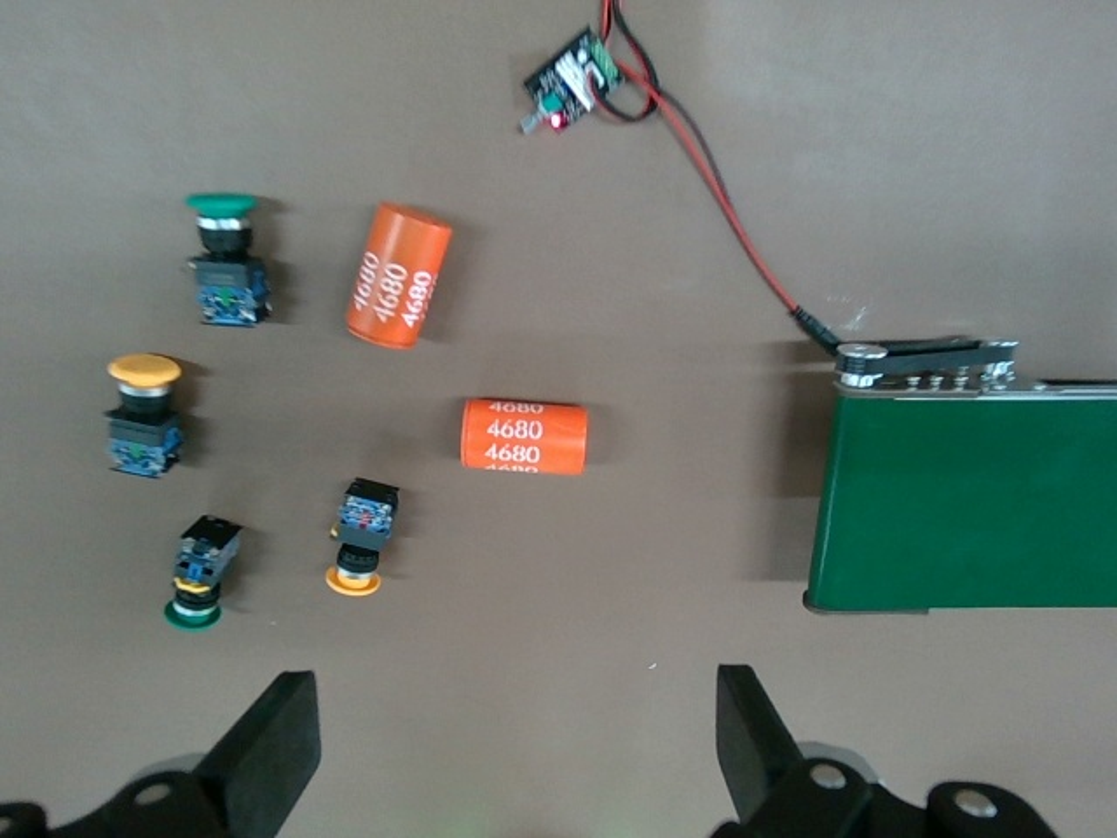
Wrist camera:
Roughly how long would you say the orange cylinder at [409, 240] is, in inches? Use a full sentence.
The length of the orange cylinder at [409, 240] is about 3.2in.

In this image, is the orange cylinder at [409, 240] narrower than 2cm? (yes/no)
No

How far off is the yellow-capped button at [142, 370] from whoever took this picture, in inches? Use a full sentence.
Looking through the camera, the yellow-capped button at [142, 370] is about 17.1in away.

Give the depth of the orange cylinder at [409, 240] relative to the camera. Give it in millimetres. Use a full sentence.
Seen from the camera, the orange cylinder at [409, 240] lies at a depth of 394mm.

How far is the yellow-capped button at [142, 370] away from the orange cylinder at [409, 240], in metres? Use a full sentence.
The real-world distance between the yellow-capped button at [142, 370] and the orange cylinder at [409, 240] is approximately 0.200m.

